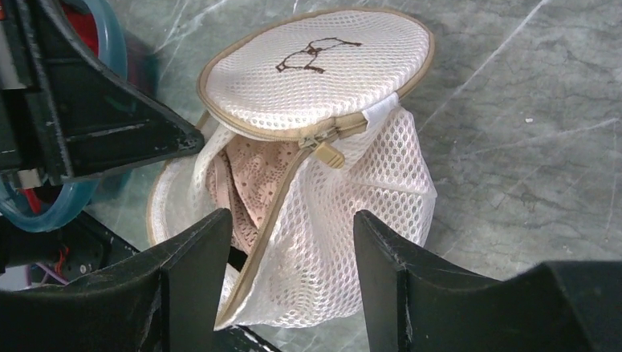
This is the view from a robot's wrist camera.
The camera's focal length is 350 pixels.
Which is closest to the camera between the spot at (35, 76) and the spot at (80, 246)? Tell me briefly.
Should be the spot at (35, 76).
How much is the distance from the spot at (143, 228) to the spot at (71, 76)? Tell me briefly.
roughly 24.8 cm
how far apart the spot at (542, 151) and the spot at (35, 76)
Tell me briefly.
Close to 29.4 cm.
Is the spot at (71, 76) or the spot at (542, 151) the nearer one? Tell me briefly.
Should be the spot at (71, 76).
Relative to the camera, is the spot at (412, 26) nearer than the spot at (143, 228)?
Yes
At what distance from the camera does the spot at (54, 45) appear? Answer in a sentence.
It's about 16.7 cm away.
